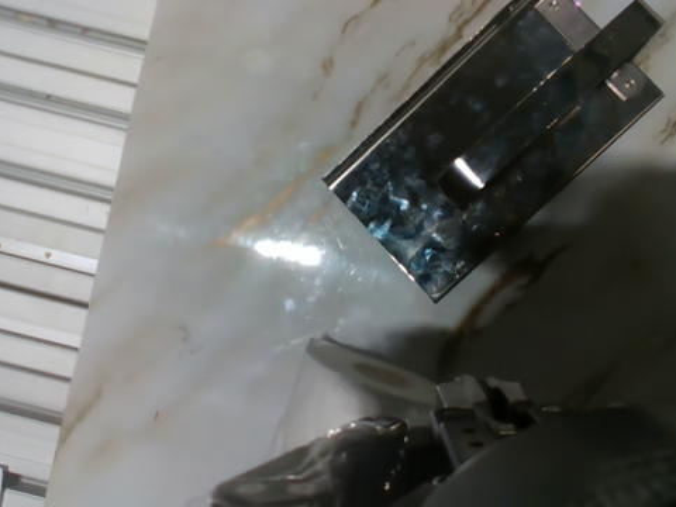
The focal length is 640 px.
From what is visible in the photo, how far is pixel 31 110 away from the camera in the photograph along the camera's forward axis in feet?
1.301

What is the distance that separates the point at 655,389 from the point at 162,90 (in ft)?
1.140

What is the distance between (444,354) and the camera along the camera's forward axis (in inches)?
15.09

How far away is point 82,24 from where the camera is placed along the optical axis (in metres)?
0.395

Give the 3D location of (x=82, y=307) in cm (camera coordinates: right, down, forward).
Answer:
(-15.4, 3.3, 39.5)

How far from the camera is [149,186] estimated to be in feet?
1.287

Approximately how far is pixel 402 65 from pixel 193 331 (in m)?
0.204

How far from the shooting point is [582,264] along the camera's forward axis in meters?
0.379

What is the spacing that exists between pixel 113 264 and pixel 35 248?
0.048 meters

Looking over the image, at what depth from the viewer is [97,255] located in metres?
0.395

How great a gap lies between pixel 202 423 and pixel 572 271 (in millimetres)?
242

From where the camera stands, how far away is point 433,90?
380 mm

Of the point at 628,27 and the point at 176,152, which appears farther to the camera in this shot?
the point at 176,152

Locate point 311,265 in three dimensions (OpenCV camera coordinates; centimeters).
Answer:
(-1.6, 0.7, 38.7)

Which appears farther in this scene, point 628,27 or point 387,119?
point 387,119

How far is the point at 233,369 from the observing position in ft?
1.279

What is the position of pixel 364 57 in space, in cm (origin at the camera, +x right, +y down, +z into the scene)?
(1.6, -11.8, 38.6)

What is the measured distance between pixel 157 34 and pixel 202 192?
9.9 cm

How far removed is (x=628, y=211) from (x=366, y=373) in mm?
188

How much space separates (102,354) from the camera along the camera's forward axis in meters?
0.395
